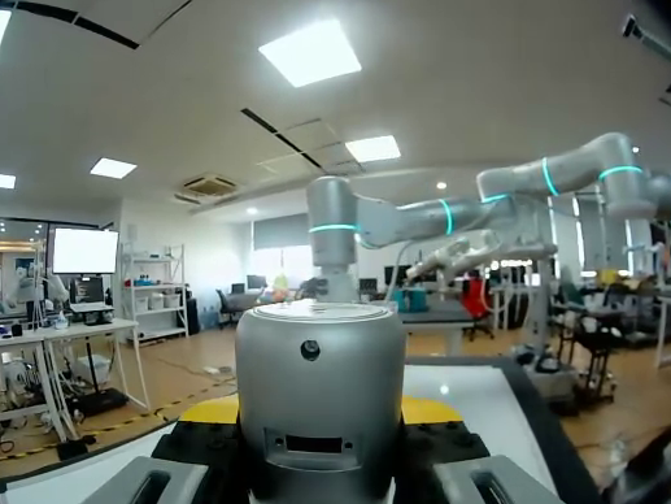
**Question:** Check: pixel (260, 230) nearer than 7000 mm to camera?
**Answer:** Yes

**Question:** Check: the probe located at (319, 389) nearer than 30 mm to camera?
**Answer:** No

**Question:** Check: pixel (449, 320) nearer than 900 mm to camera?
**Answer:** No

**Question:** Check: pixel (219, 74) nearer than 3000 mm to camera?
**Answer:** Yes

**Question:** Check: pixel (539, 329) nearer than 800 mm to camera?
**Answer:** No

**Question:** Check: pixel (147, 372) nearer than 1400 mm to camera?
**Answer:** No

